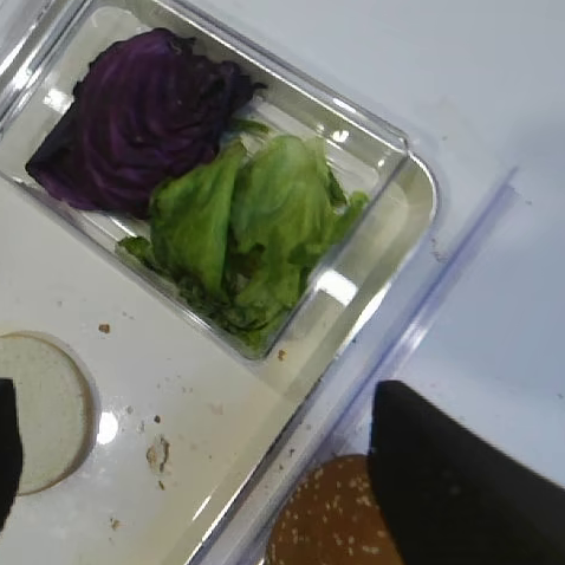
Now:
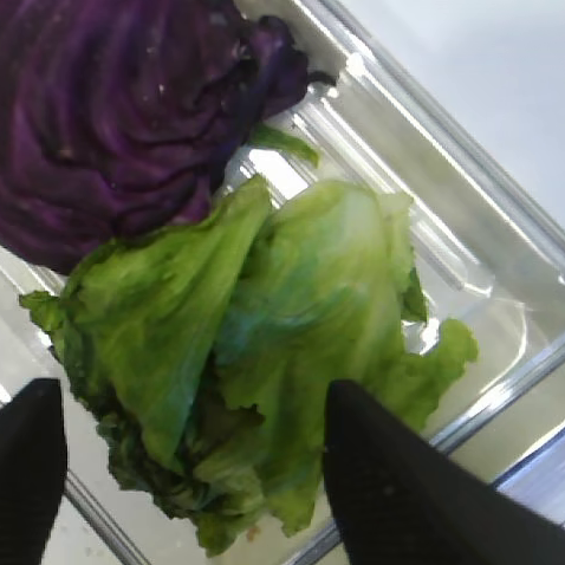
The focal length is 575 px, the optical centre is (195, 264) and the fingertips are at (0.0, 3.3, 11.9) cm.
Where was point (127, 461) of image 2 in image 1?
[197, 298]
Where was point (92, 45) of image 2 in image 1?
[142, 87]
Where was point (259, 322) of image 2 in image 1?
[251, 211]
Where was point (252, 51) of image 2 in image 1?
[220, 76]
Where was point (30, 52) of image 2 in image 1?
[112, 97]
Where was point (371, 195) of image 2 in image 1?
[299, 139]
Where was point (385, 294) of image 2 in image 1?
[316, 186]
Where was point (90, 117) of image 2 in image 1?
[146, 122]
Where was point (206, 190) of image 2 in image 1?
[211, 150]
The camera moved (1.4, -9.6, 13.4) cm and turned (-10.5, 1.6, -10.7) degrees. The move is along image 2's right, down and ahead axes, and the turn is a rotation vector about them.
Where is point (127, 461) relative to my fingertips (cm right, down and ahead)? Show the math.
In image 1: (197, 298)
Lens distortion: small
With the camera's turn undone = (197, 298) rotated by (10.5, -1.6, 10.7) degrees = (184, 191)
Disparity in y = 191 - 461 = -270 px
Pixels from centre = 191 - 264 = -73 px
Depth = (focal length · move down - pixels from centre · move ahead) / disparity = (575 · (-9.6) - (-73) · 13.4) / (-270) = (-5520 - (-978.2)) / (-270) = -4541.8 / (-270) = 16.8 cm
Right of the camera = (x - centre x) · depth / focal length = (127 - 195) · 16.8 / 575 = -2.0 cm
Down from the camera = (y - centre y) · depth / focal length = (461 - 264) · 16.8 / 575 = 5.8 cm
From the fingertips = (right, down, depth) - fingertips = (-2.0, 5.8, 16.8) - (0.0, 3.3, 11.9) = (-2.0, 2.5, 4.9) cm
Is that point where the fingertips would close? no
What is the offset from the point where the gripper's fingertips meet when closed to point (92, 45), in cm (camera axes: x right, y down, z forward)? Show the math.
In image 1: (142, 87)
Lens distortion: small
With the camera's turn undone = (142, 87) rotated by (10.5, -1.6, 10.7) degrees = (168, -46)
Disparity in y = -46 - 45 = -91 px
Pixels from centre = -46 - 264 = -310 px
Depth = (focal length · move down - pixels from centre · move ahead) / disparity = (575 · (-9.6) - (-310) · 13.4) / (-91) = (-5520 - (-4154)) / (-91) = -1366 / (-91) = 15.0 cm
Right of the camera = (x - centre x) · depth / focal length = (92 - 195) · 15.0 / 575 = -2.7 cm
Down from the camera = (y - centre y) · depth / focal length = (45 - 264) · 15.0 / 575 = -5.7 cm
From the fingertips = (right, down, depth) - fingertips = (-2.7, -5.7, 15.0) - (0.0, 3.3, 11.9) = (-2.7, -9.0, 3.1) cm
Is that point where the fingertips would close? no
